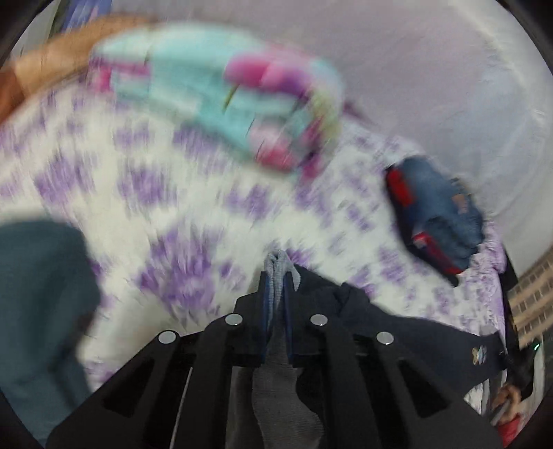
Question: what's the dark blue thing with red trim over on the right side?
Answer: a folded piece of fabric

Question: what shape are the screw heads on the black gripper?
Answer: the screw heads are round.

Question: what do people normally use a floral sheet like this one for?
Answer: covering a bed

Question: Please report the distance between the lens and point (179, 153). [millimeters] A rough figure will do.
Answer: The camera is 187 mm from point (179, 153).

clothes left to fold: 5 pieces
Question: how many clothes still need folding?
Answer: there are 5 pieces left to fold.

